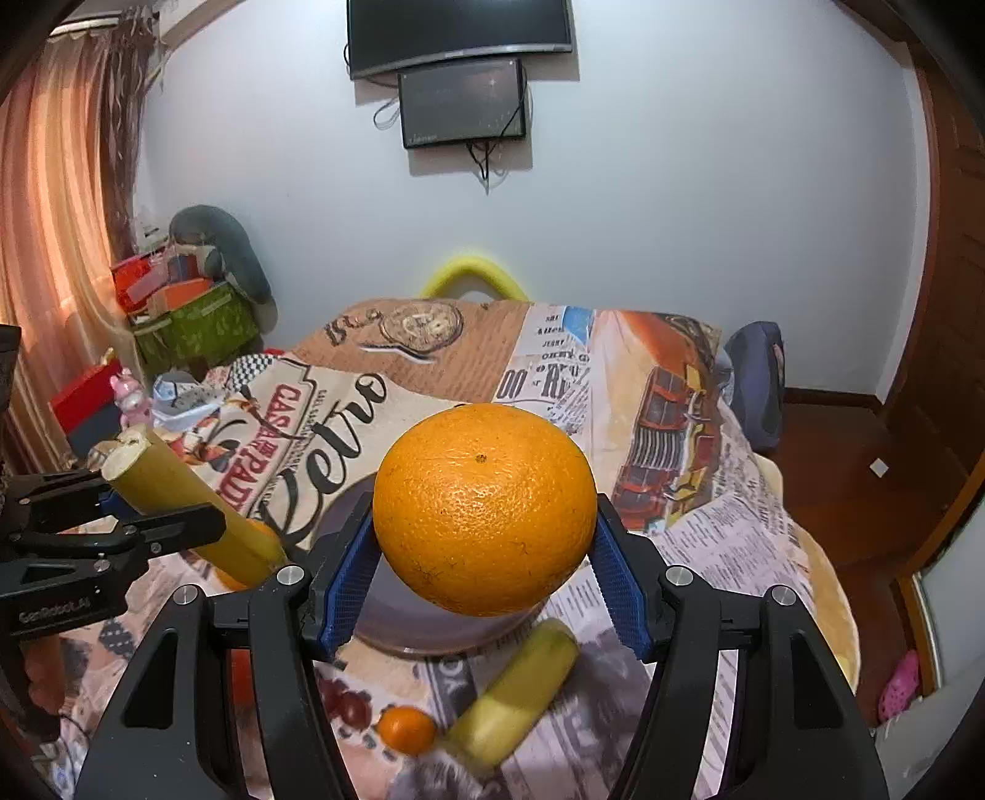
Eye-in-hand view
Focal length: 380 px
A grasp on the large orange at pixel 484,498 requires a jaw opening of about 0.057 meters.
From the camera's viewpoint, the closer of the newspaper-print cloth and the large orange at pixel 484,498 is the large orange.
